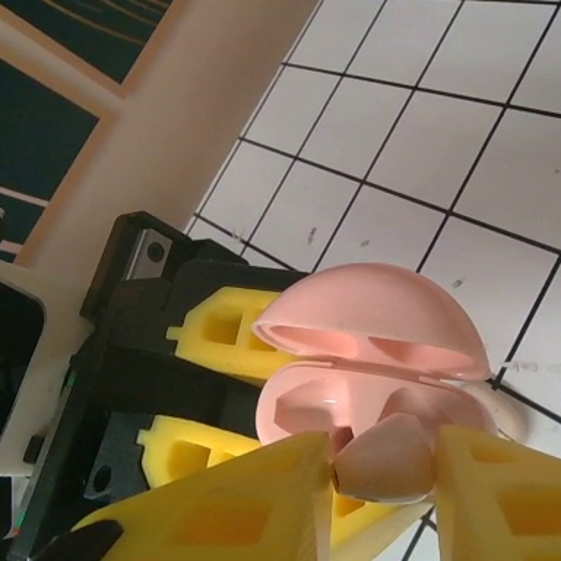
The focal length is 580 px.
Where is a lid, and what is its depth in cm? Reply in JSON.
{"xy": [364, 313], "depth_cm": 10.2}
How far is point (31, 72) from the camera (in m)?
0.565
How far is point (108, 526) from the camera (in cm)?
6.3
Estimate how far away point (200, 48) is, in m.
0.674
